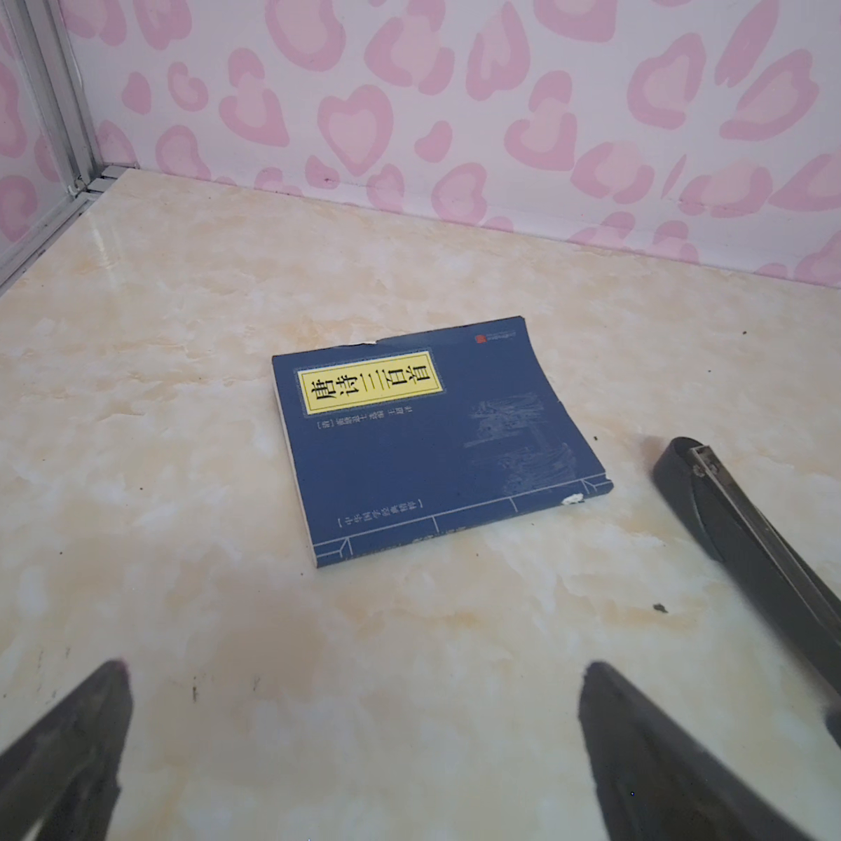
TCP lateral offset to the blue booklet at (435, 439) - right by 2.2 in
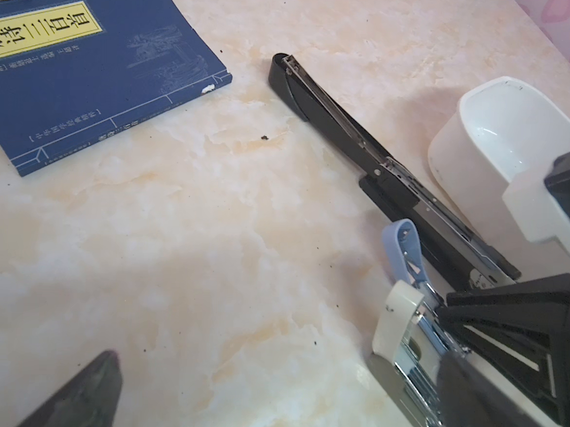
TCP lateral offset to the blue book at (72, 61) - left by 6.2 in
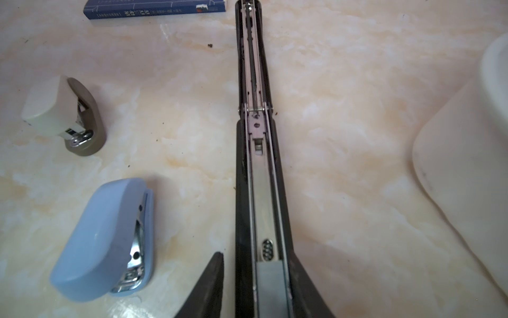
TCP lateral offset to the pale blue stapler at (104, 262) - left by 2.6 in
